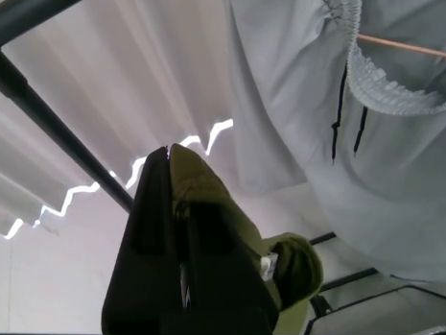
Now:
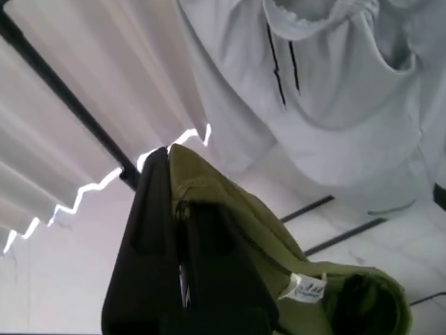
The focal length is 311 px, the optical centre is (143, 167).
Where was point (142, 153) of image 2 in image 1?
[139, 157]
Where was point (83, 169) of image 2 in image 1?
[75, 171]
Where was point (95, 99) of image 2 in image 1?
[94, 100]
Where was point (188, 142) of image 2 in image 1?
[189, 146]
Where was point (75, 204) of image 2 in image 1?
[63, 206]
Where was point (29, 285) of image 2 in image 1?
[10, 291]
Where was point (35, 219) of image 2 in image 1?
[19, 220]
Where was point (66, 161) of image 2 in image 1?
[57, 163]
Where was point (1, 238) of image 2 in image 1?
out of view
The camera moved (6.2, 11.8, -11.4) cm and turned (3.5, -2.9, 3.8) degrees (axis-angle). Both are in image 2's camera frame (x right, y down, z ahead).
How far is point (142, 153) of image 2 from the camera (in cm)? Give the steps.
Match in image 1: (139, 157)
Lens distortion: small
Without the rotation = (139, 157) rotated by (-3.5, 2.9, -3.8) degrees = (155, 176)
Disparity in y = 176 − 153 = 23 px
Pixels from centre = 176 − 167 = 9 px
Depth = (focal length × move down − pixels from centre × move ahead) ÷ disparity = (311 × 11.8 − 9 × (-11.4)) ÷ 23 = (3669.8 − (-102.6)) ÷ 23 = 3772.4 ÷ 23 = 164.0 cm
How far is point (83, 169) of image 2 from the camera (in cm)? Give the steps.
Match in image 1: (75, 171)
Lens distortion: small
Without the rotation = (75, 171) rotated by (-3.5, 2.9, -3.8) degrees = (92, 194)
Disparity in y = 194 − 169 = 25 px
Pixels from centre = 194 − 167 = 27 px
Depth = (focal length × move down − pixels from centre × move ahead) ÷ disparity = (311 × 11.8 − 27 × (-11.4)) ÷ 25 = (3669.8 − (-307.8)) ÷ 25 = 3977.6 ÷ 25 = 159.1 cm
